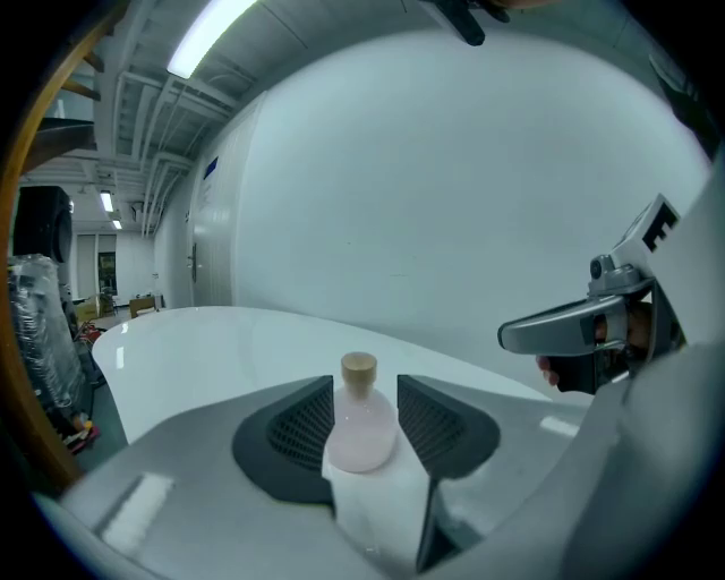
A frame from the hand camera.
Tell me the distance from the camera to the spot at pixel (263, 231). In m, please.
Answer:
0.641 m
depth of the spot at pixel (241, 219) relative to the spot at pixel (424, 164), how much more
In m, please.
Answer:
0.326 m
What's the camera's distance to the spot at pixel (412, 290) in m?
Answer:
0.433 m
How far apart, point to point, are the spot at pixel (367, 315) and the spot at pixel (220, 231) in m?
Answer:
1.029 m
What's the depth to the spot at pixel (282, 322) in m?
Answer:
0.504 m
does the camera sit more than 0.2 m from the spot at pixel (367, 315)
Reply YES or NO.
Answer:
YES
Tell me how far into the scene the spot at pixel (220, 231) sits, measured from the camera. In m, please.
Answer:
0.818 m
